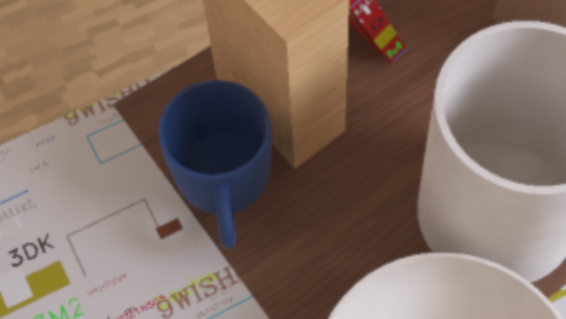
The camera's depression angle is 63°.
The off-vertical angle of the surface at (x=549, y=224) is 0°.
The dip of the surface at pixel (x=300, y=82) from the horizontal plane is 90°.
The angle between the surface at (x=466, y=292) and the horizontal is 58°.
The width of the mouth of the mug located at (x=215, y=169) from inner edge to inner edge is 0.072 m.
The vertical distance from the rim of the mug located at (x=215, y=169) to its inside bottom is 0.068 m.
